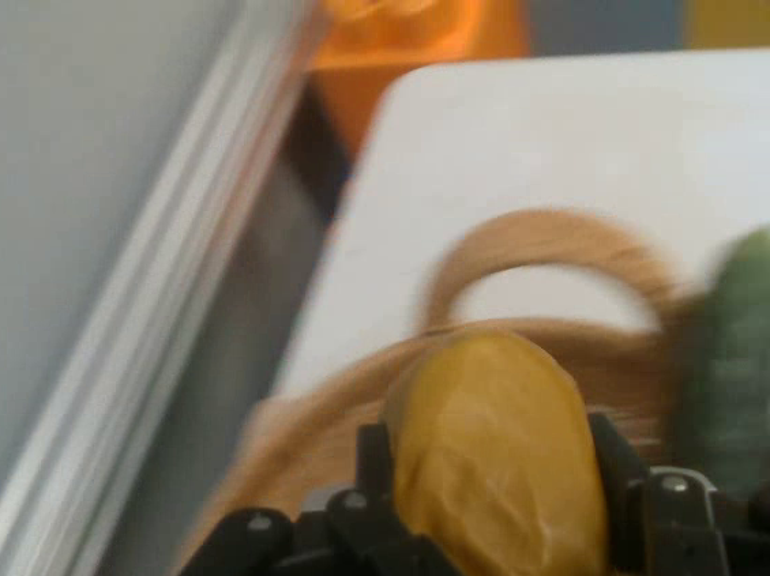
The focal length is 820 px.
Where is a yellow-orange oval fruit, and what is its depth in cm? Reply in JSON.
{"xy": [492, 448], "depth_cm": 15.4}
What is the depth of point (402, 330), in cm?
46.9
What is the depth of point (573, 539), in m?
0.144
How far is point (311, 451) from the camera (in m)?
0.369
